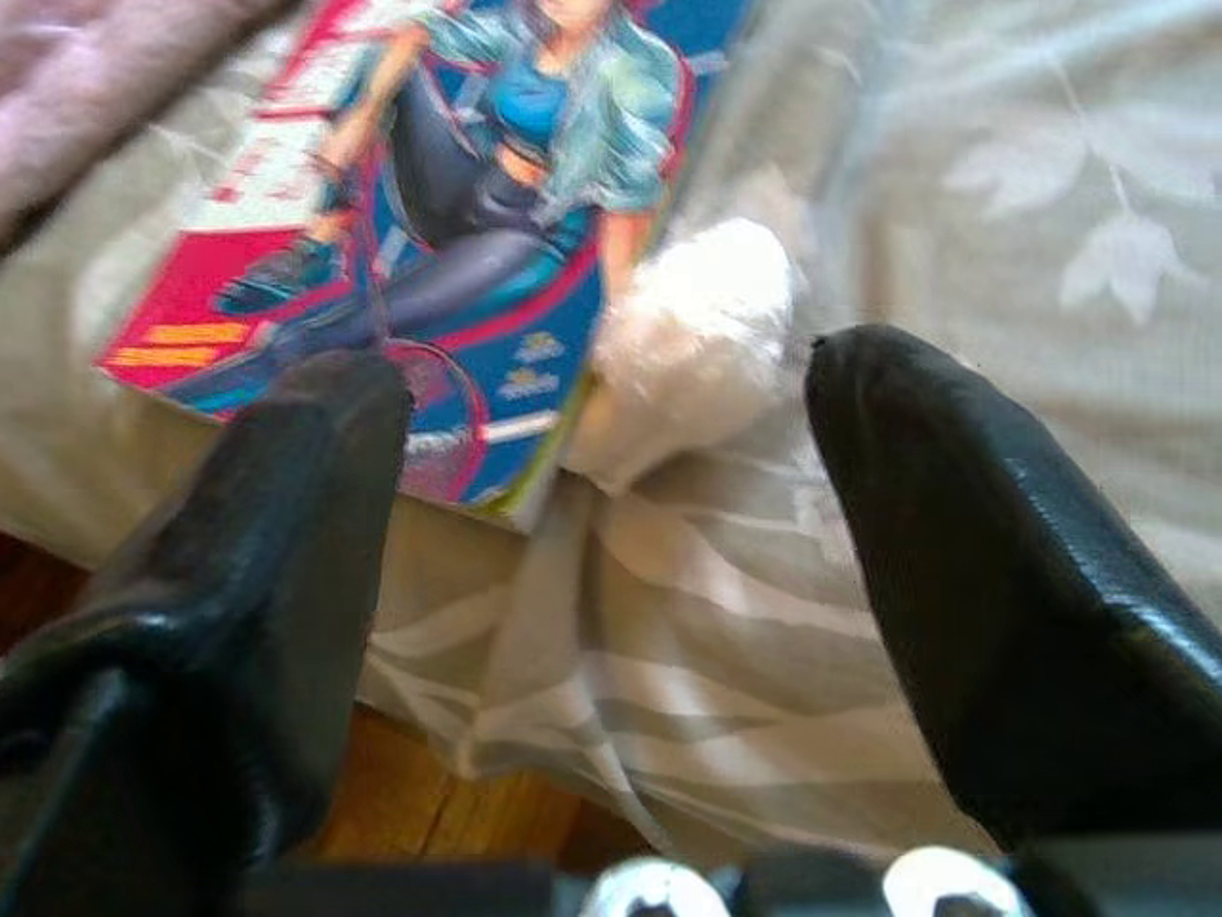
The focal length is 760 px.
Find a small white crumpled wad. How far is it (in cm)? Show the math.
Pixel: (692, 342)
Edges: (567, 458), (795, 262)
Size in pixels = sqrt((795 - 567)^2 + (458 - 262)^2) = 301 px
Actual size: about 7.2 cm
Distance from the camera = focal length * actual size / size in pixels = 760 * 7.2 / 301 = 18.2 cm
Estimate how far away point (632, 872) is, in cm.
4.9
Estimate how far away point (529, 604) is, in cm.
19.9
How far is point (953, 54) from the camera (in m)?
0.225
